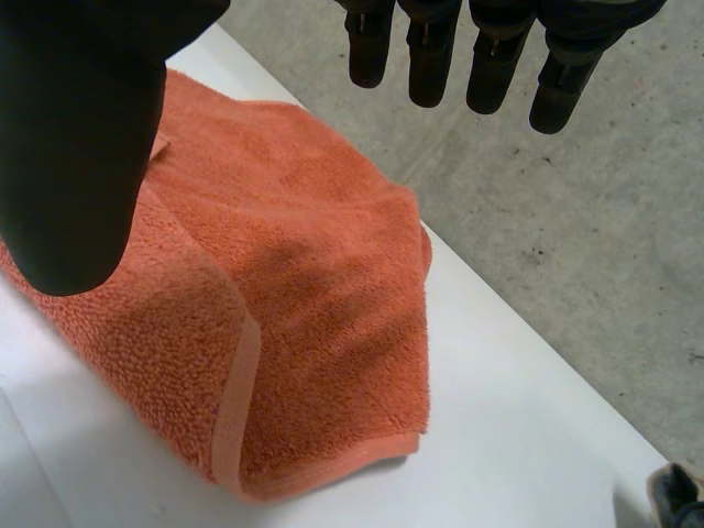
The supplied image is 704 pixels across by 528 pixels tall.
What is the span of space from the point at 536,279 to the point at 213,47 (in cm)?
58.7

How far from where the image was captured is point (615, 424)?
1.556ft

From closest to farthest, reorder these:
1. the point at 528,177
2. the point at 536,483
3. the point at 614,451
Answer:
the point at 536,483 → the point at 614,451 → the point at 528,177

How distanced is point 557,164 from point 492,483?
415 millimetres

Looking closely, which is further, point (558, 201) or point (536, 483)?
point (558, 201)

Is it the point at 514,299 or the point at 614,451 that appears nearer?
the point at 614,451

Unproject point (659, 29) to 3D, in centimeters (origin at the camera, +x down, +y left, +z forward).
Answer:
(-25.5, -34.3, 47.4)

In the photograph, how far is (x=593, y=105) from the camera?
0.510m

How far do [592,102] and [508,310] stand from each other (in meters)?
0.268

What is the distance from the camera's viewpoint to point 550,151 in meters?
0.538

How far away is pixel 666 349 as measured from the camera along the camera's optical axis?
0.495 m

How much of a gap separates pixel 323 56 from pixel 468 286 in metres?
0.435

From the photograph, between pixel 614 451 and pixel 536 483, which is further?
pixel 614 451

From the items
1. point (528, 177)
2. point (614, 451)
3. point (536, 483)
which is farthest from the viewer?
point (528, 177)

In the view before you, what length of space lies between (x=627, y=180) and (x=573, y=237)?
85 mm

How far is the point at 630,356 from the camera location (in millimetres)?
512

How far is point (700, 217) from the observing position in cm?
46.9

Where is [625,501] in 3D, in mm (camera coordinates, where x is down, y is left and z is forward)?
(185, -213, 331)

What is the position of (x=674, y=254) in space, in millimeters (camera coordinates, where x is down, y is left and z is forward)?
(-6, -368, 483)

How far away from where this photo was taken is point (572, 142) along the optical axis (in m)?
0.525

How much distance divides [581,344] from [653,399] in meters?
0.096

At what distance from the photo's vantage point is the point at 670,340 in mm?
492

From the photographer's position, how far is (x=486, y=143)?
57.6 centimetres
